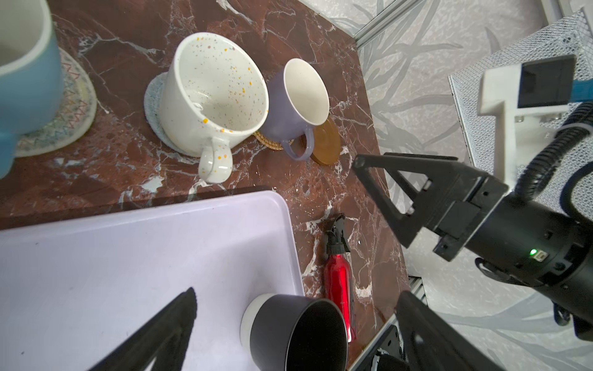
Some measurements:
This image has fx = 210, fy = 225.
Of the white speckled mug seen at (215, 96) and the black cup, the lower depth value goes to the black cup.
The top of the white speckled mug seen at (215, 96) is 10.0 cm above the table.
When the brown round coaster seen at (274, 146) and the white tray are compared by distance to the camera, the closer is the white tray.
